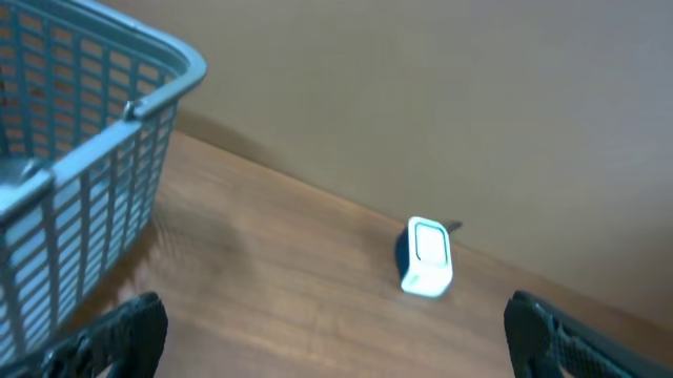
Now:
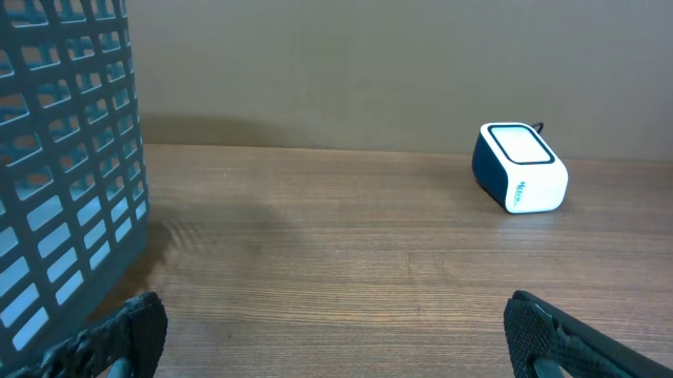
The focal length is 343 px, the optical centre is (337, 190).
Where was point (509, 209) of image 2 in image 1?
[403, 288]
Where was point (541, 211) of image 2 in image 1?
[424, 295]
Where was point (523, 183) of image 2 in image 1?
[417, 276]
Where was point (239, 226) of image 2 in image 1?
[209, 242]
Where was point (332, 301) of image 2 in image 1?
[256, 328]
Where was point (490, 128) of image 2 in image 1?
[416, 224]
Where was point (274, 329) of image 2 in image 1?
[214, 338]
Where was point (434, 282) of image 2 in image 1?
[327, 333]
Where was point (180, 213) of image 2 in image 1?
[167, 215]
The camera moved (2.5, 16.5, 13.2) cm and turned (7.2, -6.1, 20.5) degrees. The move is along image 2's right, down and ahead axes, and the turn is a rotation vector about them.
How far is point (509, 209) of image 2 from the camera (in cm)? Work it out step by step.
Same point in image 1: (403, 288)
Lens distortion: small
With the camera's turn undone = (403, 288) rotated by (-7.2, 6.1, -20.5) degrees = (485, 301)
Disparity in y = 301 - 209 = 92 px
Pixels from centre = 301 - 190 = 111 px
Depth = (focal length * move down - pixels from centre * move ahead) / disparity = (343 * 16.5 - 111 * 13.2) / 92 = (5659.5 - 1465.2) / 92 = 4194.3 / 92 = 45.6 cm
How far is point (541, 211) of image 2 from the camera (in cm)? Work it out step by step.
Same point in image 1: (424, 295)
Lens distortion: small
With the camera's turn undone = (424, 295) rotated by (-7.2, 6.1, -20.5) degrees = (511, 301)
Disparity in y = 301 - 211 = 90 px
Pixels from centre = 301 - 190 = 111 px
Depth = (focal length * move down - pixels from centre * move ahead) / disparity = (343 * 16.5 - 111 * 13.2) / 90 = (5659.5 - 1465.2) / 90 = 4194.3 / 90 = 46.6 cm
